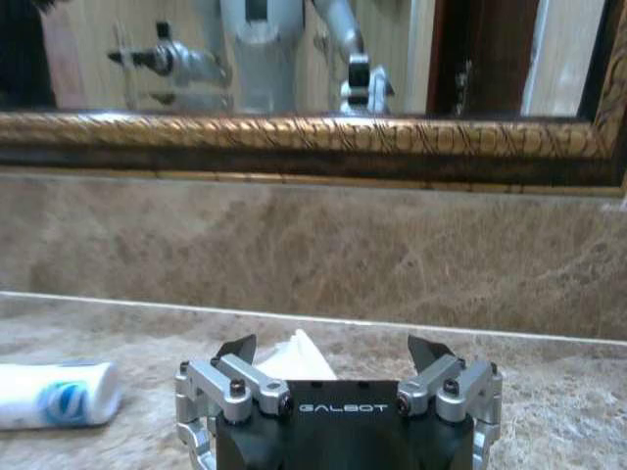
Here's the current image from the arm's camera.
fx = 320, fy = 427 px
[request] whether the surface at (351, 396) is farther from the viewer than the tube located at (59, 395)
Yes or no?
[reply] No
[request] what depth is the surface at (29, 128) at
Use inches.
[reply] Approx. 14.1 inches
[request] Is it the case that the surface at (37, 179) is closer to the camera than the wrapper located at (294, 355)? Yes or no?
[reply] No
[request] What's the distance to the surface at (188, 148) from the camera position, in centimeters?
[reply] Approx. 34.4 centimeters
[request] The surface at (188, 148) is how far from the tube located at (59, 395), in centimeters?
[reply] Approx. 20.2 centimeters
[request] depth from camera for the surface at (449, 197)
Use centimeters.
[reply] Approx. 32.5 centimeters
